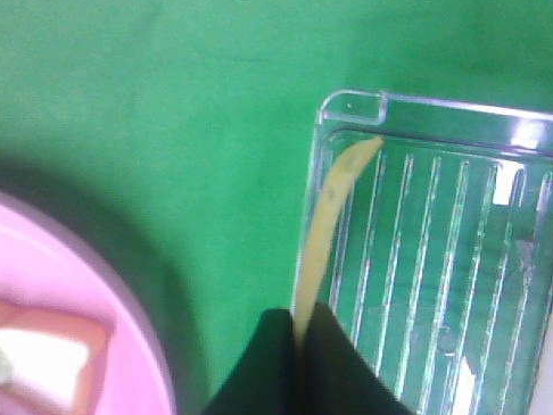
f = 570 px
[request] Checking: how far is the spot at column 421, row 213 from my camera right now, in cm? Round it. Say it as you would aloud.
[reply] twenty-three centimetres
[request] I want to know how far the spot at column 155, row 322 is from the camera. In cm, please. Round it. Say it as you would aloud.
[reply] twenty-five centimetres
[request] Taking depth into account, what's the distance between the spot at column 472, row 192 and the spot at column 209, row 372, in cm? Round it. Say it as you would aloud.
[reply] fourteen centimetres
[request] Taking 20 centimetres as the threshold, is the spot at column 209, row 372 beyond it from the camera?
[reply] yes
[request] What's the distance from my viewpoint to the spot at column 57, row 129, in cm? Round it. Say it as you would aloud.
[reply] twenty-three centimetres
[request] What's the distance to the spot at column 212, row 287 from the camera position, in cm? Round it. Say it as you would aloud.
[reply] twenty-four centimetres
